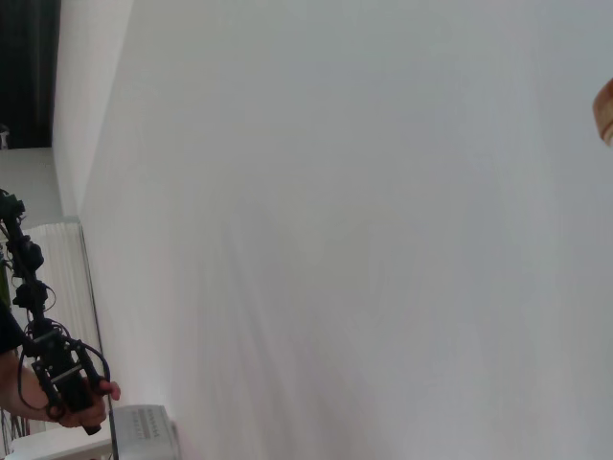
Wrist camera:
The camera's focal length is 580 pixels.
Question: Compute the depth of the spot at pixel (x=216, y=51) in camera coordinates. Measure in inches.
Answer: 39.1 in

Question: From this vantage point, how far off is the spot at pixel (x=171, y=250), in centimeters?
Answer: 135.8 cm

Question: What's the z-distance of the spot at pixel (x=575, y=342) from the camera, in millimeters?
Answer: 445 mm

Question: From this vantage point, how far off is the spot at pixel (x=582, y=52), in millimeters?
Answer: 418 mm

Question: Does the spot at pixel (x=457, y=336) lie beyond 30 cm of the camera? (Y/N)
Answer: Y

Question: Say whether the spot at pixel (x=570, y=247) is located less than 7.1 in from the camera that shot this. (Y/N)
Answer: N

